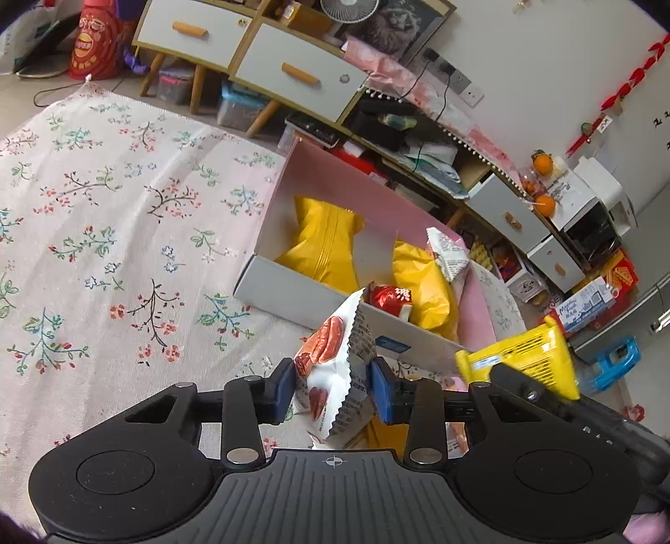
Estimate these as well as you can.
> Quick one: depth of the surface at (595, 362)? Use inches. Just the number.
68.4
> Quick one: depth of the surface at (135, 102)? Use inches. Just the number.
10.8
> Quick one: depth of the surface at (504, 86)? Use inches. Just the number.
37.7
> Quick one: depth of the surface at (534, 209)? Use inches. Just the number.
43.1
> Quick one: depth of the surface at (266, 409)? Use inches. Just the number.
3.7
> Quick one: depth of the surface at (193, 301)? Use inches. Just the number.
7.7
